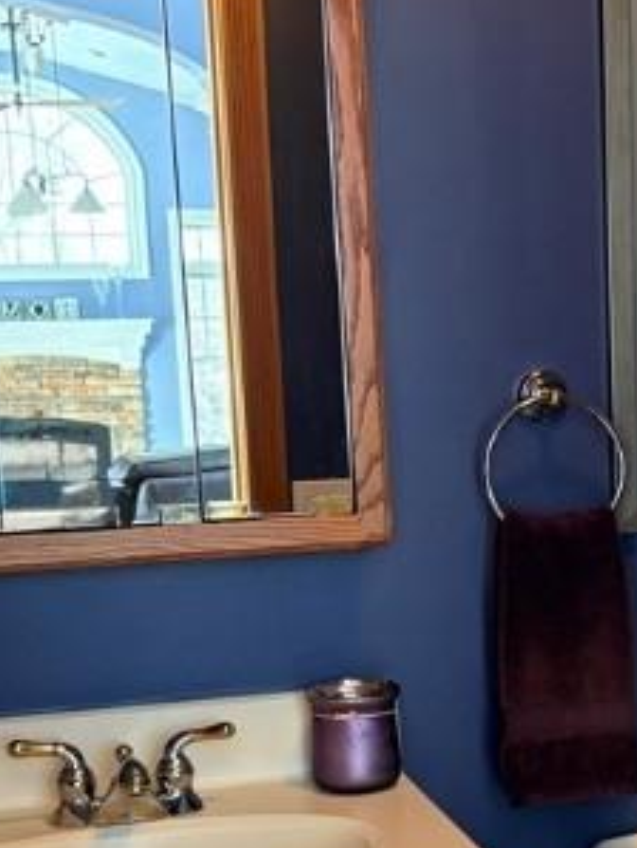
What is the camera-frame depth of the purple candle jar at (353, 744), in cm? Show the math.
Edge pixels: (353, 677), (353, 795)
Actual size across the line of sight ≈ 13.0 cm
Size in the image = 795 − 677 = 118 px
Focal length ≈ 1720 px
Distance = focal length × actual size / size in the image = 1720 × 13.0 / 118 = 189.5 cm
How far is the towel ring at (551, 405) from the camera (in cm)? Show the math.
Edge pixels: (528, 371), (616, 516)
Actual size across the line of sight ≈ 19.5 cm
Size in the image = √((616 − 528)² + (516 − 371)²) = 170 px
Distance = focal length × actual size / size in the image = 1720 × 19.5 / 170 = 197.3 cm
